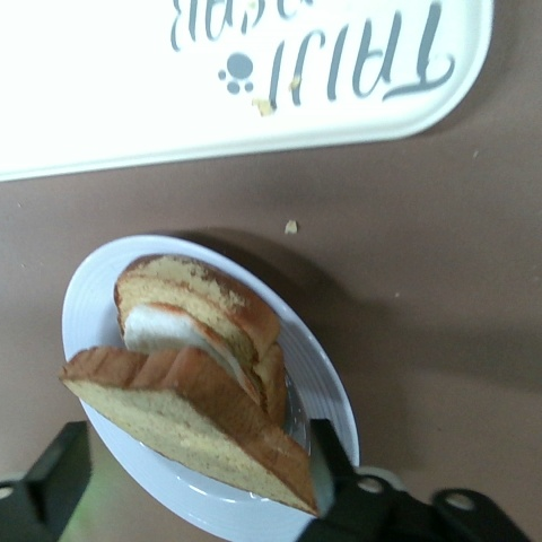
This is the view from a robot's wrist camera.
required TCP move to reach the plate at column 88, row 311: Left by 8.3 centimetres / up by 1.8 centimetres / forward by 13.6 centimetres.
